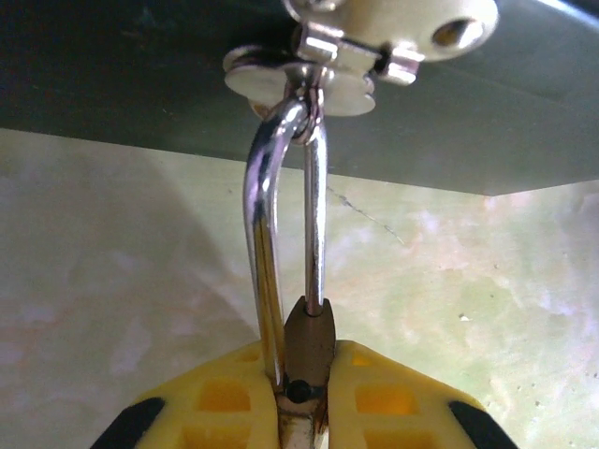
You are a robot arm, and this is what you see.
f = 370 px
I want to know how far the brass padlock at (x=309, y=341) is from the camera. Measure in mm. 82 mm
Q: distance between the brass padlock at (x=309, y=341) and pixel (x=348, y=240)? Measure in mm. 51 mm
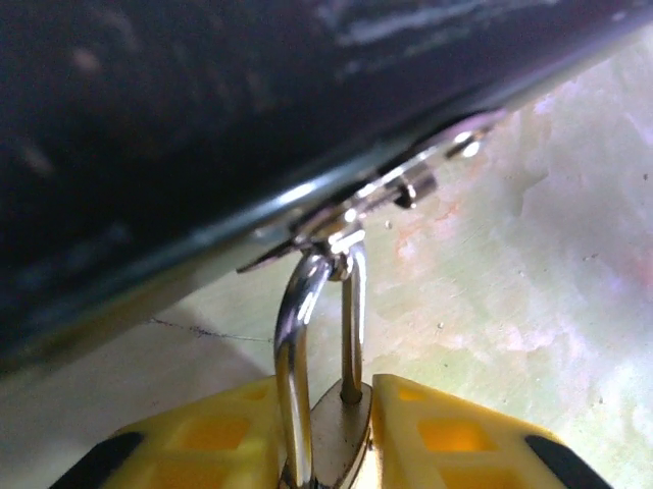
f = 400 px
I want to know how far pixel (x=262, y=329) is from the camera. Measure in mm. 104 mm
Q: distance between pixel (x=610, y=332) and pixel (x=515, y=370)? Measure in mm. 54 mm
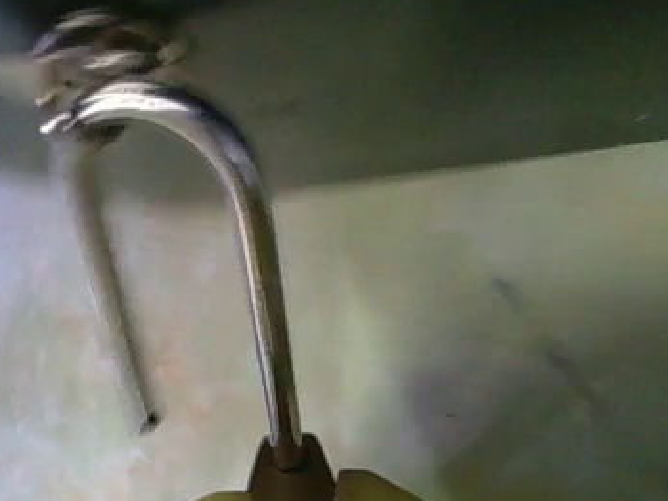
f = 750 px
I want to know how far the pale counter at (x=584, y=348) is from the camera. Measure in mm. 89 mm
Q: distance between the pale counter at (x=584, y=348) and pixel (x=25, y=278)? Measure in mm. 292 mm
